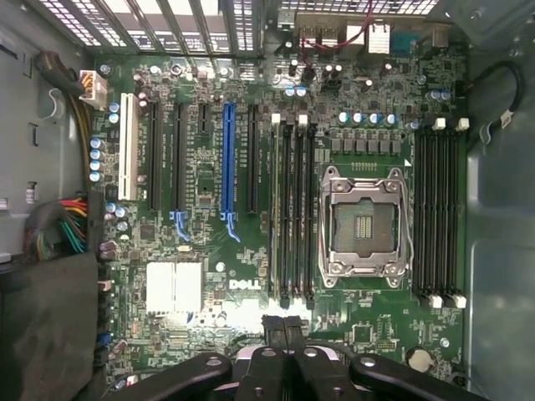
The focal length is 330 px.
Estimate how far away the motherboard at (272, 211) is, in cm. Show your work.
Real span: about 31.0 cm
Edge pixels: (106, 210), (464, 213)
Apparent span = sqrt((464 - 106)^2 + (213 - 210)^2) = 358 px
Distance = focal length * real span / apparent span = 330 * 31.0 / 358 = 28.6 cm
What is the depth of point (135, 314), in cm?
28.0
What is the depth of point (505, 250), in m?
0.247
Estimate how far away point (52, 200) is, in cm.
24.1
